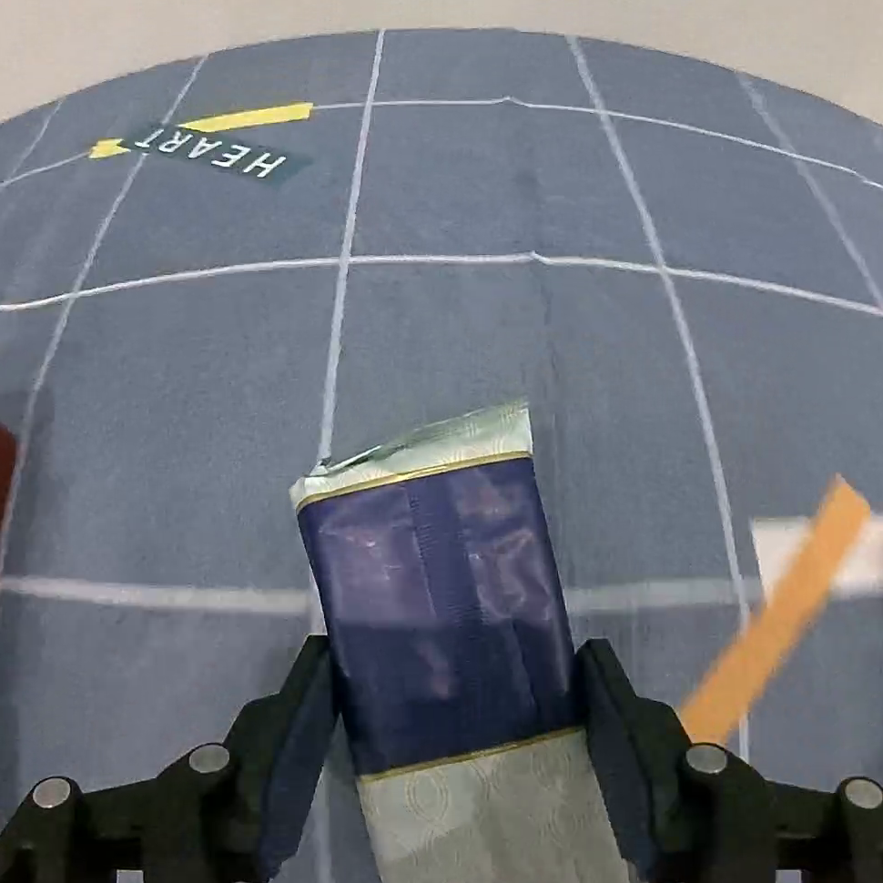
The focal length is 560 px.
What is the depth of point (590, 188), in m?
0.198
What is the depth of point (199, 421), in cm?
15.5
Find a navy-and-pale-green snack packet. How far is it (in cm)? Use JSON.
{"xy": [452, 618], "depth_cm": 10.4}
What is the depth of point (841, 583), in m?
0.146
